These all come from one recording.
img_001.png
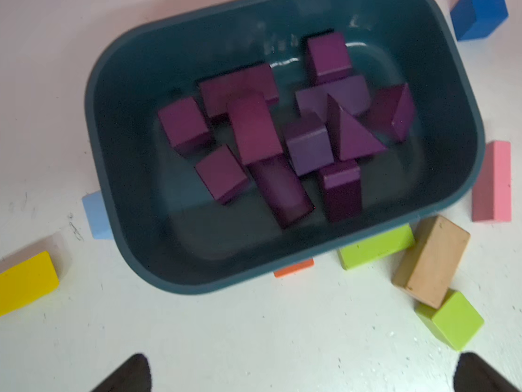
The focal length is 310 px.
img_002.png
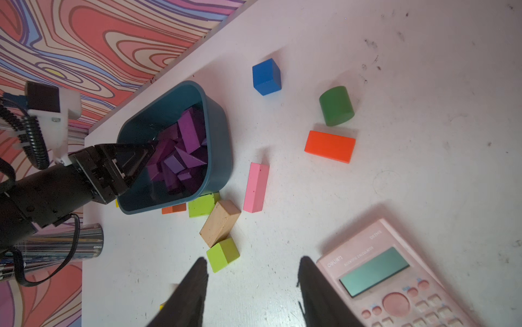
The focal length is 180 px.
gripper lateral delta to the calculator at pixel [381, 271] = right by 4.8 inches
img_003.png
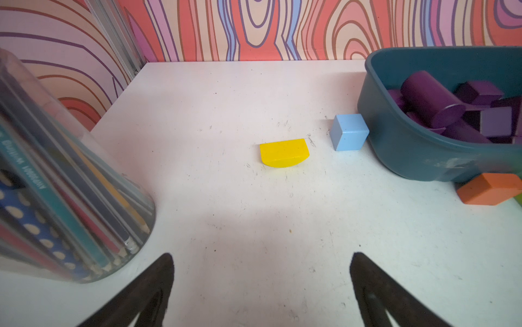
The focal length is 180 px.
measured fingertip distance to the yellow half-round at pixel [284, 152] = 4.9 inches
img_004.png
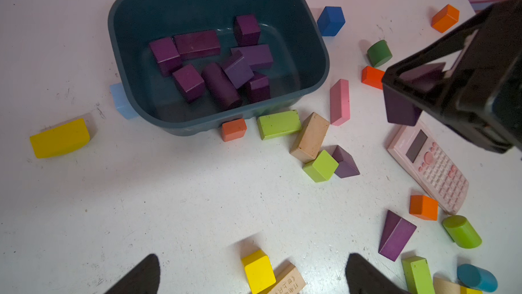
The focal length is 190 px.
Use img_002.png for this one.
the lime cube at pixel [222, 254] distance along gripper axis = 4.5 inches
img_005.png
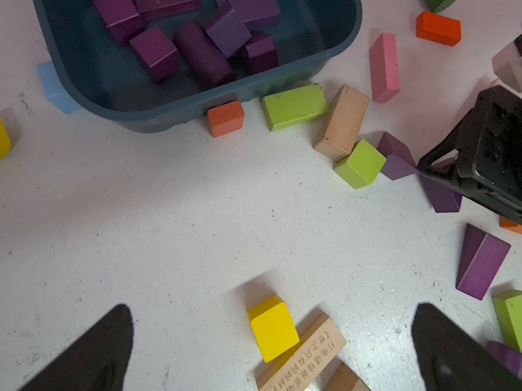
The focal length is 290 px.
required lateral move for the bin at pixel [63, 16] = left
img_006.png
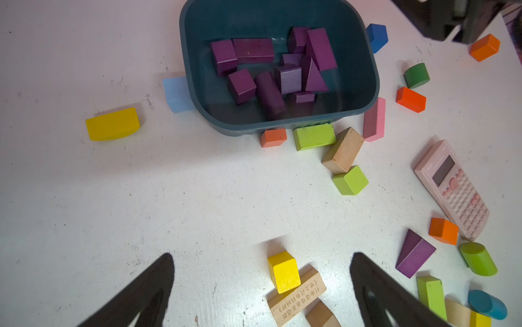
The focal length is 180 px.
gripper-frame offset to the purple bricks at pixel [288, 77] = right by 1.4 inches; up by 2.8 inches; forward by 8.0 inches
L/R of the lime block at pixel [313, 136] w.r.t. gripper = right
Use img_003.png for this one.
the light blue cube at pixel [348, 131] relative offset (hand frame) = right by 3.7 inches; up by 1.0 inches; forward by 5.0 inches
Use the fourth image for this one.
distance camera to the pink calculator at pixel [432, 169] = 12.2 inches
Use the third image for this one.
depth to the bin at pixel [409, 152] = 6.5 inches
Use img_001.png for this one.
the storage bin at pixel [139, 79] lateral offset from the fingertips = left by 4.7 inches
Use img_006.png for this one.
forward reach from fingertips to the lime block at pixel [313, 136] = 7.5 inches
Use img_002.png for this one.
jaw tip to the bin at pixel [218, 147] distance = 7.6 inches
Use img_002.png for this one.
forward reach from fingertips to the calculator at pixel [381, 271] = 2.1 inches
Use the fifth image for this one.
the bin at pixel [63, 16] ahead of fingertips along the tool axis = 7.4 inches
